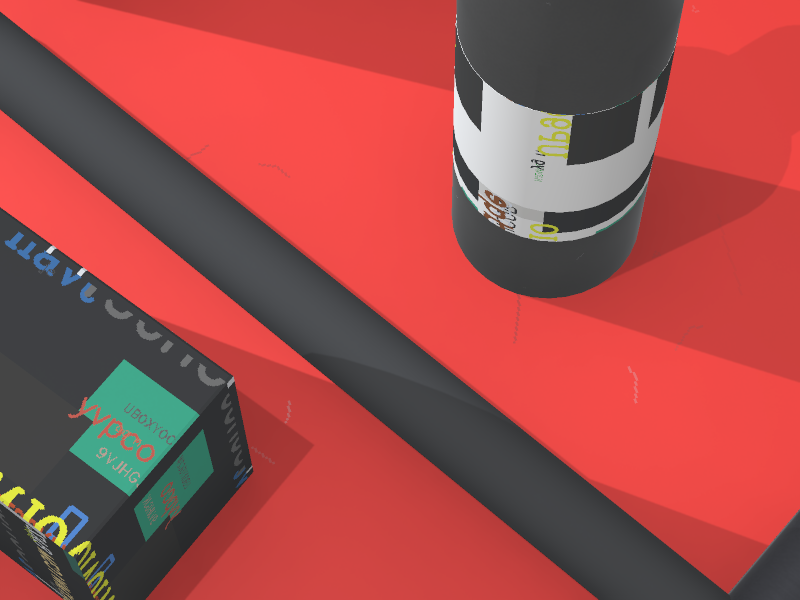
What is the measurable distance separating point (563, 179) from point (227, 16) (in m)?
0.167

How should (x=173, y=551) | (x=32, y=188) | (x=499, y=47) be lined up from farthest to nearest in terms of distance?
(x=32, y=188), (x=173, y=551), (x=499, y=47)

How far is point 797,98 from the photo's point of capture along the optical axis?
0.704m

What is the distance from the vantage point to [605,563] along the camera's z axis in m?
0.613

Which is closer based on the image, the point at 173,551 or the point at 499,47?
the point at 499,47

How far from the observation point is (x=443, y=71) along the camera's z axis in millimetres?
709

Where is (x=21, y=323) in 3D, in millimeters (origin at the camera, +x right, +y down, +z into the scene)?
(-103, 6, 589)

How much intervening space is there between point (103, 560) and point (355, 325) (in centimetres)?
11.0

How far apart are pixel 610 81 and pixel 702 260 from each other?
136mm

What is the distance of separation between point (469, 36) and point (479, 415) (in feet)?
0.401

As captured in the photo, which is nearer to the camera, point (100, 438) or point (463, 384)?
point (100, 438)

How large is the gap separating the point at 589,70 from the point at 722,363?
0.148 metres

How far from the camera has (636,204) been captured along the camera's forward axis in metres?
0.645

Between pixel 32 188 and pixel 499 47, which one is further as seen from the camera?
pixel 32 188

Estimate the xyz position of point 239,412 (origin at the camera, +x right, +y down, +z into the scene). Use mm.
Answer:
(-45, 32, 605)

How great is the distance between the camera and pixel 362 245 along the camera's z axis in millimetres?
683

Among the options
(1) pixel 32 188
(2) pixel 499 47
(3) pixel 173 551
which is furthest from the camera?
(1) pixel 32 188

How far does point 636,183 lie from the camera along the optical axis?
0.628 m

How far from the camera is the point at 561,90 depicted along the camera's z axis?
1.834 ft

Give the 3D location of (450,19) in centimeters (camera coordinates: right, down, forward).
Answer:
(1.7, -9.3, 71.8)

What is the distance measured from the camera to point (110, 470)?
22.48 inches

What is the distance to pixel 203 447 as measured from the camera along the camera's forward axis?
1.958 feet

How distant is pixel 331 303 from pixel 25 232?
9.7 centimetres
